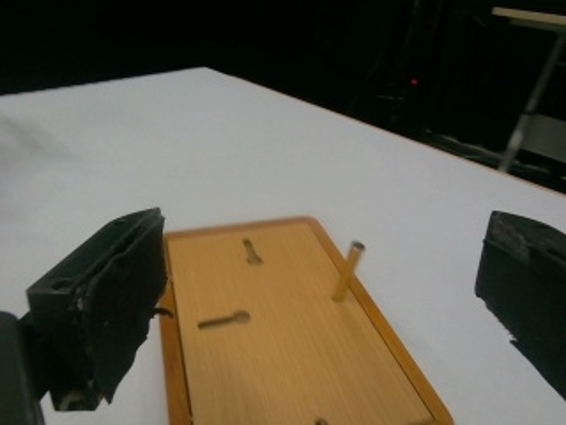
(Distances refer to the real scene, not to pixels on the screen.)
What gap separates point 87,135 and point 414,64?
187.6cm

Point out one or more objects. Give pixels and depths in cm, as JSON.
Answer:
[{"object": "thin wooden peg", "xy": [349, 270], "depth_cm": 21.4}]

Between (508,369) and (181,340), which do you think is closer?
(181,340)

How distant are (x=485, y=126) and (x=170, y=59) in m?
1.430

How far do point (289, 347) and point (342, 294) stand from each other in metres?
0.047

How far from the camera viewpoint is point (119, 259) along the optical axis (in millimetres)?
71

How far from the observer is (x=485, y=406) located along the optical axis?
202 millimetres

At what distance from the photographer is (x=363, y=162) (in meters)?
0.441

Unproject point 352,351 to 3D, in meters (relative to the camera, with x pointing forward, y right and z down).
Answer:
(0.198, 0.036, 0.071)

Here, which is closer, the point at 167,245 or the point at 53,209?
the point at 167,245

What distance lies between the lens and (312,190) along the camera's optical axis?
374 mm

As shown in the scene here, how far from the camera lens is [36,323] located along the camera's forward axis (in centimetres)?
6.2

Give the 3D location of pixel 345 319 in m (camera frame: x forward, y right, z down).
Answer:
(0.215, 0.035, 0.060)

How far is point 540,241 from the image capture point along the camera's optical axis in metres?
0.075

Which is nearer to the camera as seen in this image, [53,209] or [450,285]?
[450,285]

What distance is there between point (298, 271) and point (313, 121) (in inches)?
13.28

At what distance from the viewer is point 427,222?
346 mm

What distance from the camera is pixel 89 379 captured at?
0.065 metres
